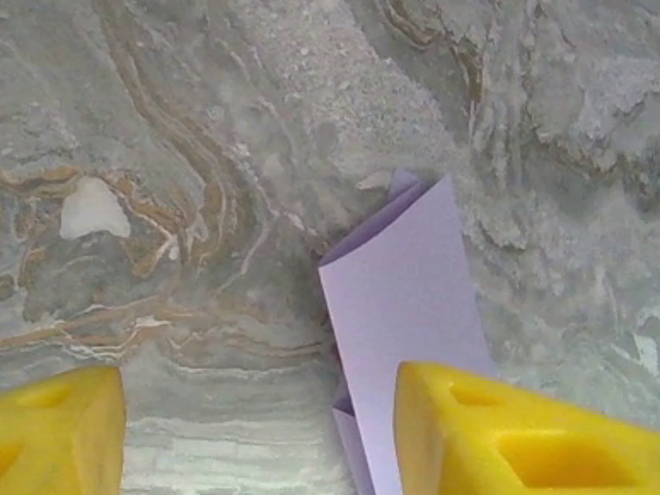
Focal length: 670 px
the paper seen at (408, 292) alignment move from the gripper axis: 6.1 cm to the right, 9.4 cm down
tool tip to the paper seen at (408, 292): 18.5 cm
